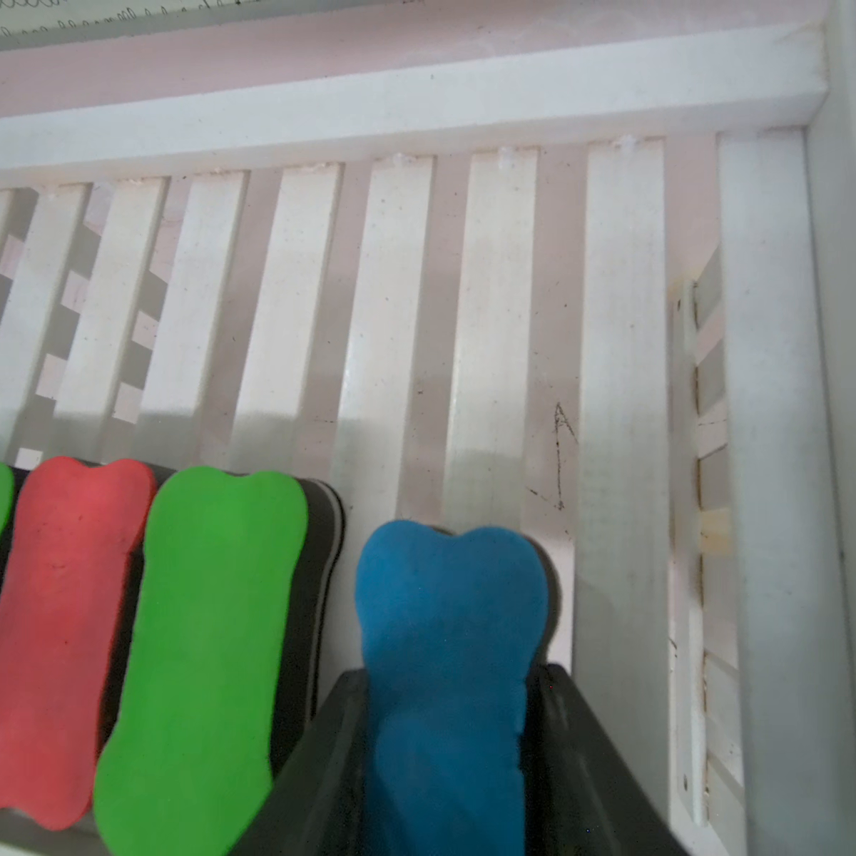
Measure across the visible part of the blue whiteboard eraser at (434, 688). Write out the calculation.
Real span: about 2.9 cm
Opposite edges: (367, 688), (528, 688)
Span in the image = 528 - 367 = 161 px
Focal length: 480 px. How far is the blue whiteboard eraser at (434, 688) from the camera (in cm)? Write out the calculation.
Depth = focal length * real span / span in the image = 480 * 2.9 / 161 = 8.6 cm
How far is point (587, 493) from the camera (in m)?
0.11
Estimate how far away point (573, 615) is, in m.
0.10
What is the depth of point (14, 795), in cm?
9.9
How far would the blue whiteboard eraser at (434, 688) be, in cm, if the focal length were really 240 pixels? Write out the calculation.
Depth = focal length * real span / span in the image = 240 * 2.9 / 161 = 4.3 cm
